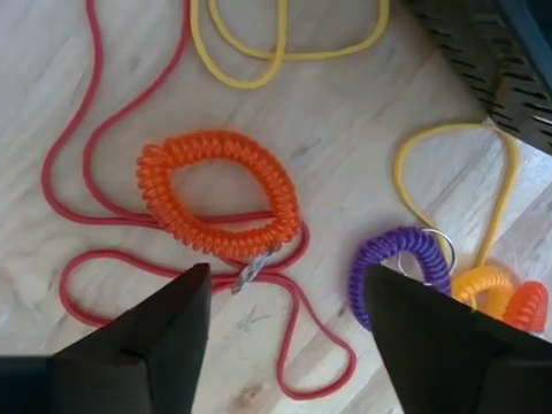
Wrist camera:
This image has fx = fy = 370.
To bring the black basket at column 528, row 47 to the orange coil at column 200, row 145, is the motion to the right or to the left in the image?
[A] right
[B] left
[B]
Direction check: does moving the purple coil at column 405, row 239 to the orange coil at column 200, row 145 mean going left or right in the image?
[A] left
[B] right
[A]
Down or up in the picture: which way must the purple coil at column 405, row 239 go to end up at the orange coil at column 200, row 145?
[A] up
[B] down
[A]
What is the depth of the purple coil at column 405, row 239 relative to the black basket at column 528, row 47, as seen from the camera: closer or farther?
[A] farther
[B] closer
[A]
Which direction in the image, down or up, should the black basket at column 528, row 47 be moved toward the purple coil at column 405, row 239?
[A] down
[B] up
[A]
